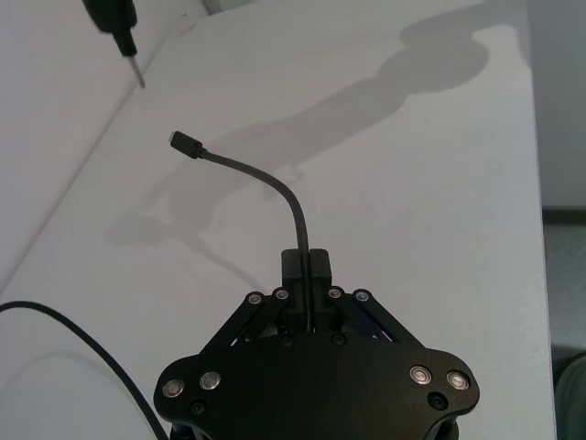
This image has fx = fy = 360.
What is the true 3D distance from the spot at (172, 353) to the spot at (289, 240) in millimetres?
127 mm

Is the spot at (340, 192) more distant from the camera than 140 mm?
yep

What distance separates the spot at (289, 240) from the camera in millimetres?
303 mm

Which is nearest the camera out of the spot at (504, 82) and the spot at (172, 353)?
the spot at (172, 353)

